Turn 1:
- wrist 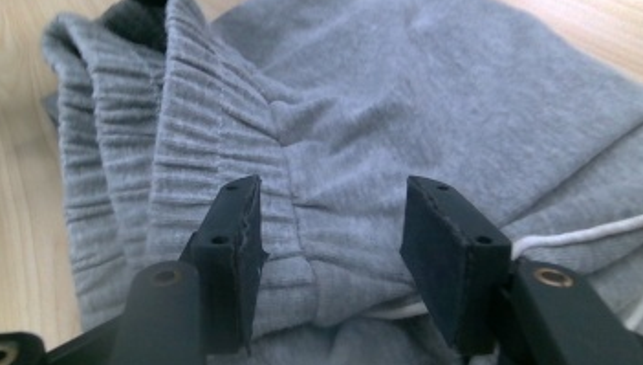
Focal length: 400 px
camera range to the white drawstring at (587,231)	103 millimeters
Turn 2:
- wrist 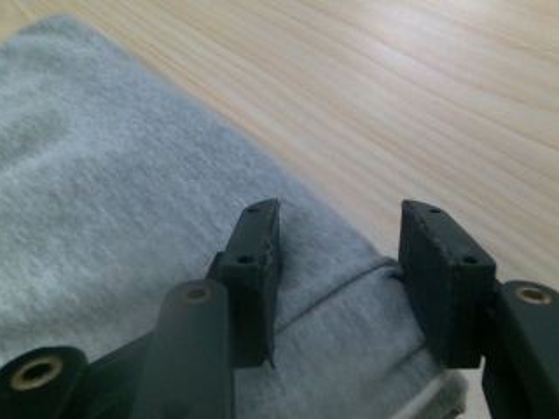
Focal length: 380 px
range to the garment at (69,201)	114 millimeters
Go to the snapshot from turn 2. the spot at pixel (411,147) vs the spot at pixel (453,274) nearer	the spot at pixel (453,274)
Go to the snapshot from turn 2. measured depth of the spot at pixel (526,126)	147 millimeters
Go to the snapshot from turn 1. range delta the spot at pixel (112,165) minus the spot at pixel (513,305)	82 millimeters
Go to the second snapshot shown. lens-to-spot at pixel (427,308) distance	78 millimeters
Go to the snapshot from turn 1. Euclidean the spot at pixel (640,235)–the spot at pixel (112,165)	168 millimeters
